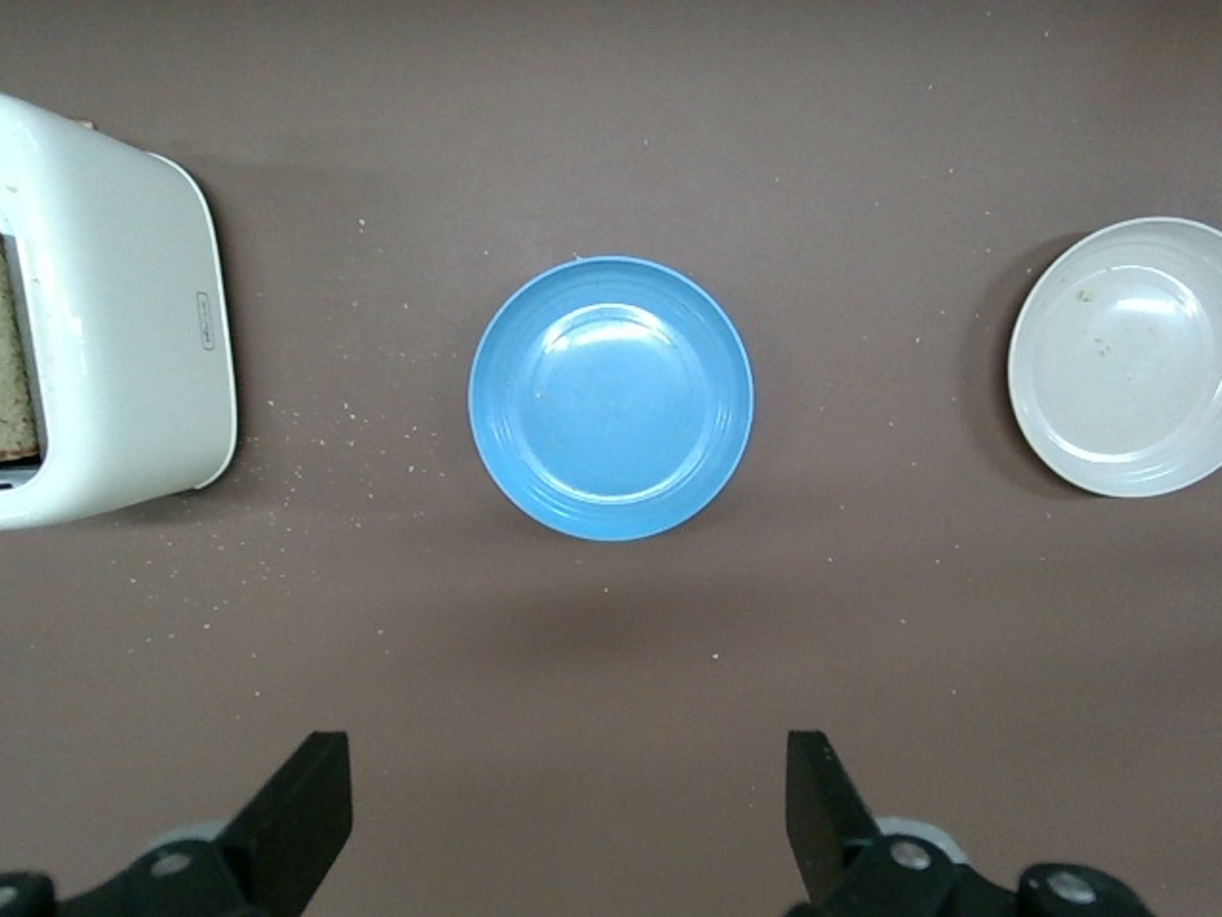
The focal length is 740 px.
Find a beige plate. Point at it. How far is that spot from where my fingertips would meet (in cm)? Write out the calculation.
Where the fingertips would meet: pixel (571, 746), depth: about 16.4 cm
Beige plate: pixel (1129, 383), depth: about 54.7 cm
Forward = object depth - fingertip depth = 54.7 - 16.4 = 38.3 cm
Right of the fingertips: about 39.2 cm
Down from the fingertips: about -12.5 cm
Distance = sqrt(forward^2 + right^2 + down^2) = sqrt(38.3^2 + 39.2^2 + (-12.5)^2) = 56.2 cm
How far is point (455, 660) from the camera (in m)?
0.569
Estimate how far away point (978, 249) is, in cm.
53.5
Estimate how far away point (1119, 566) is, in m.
0.574
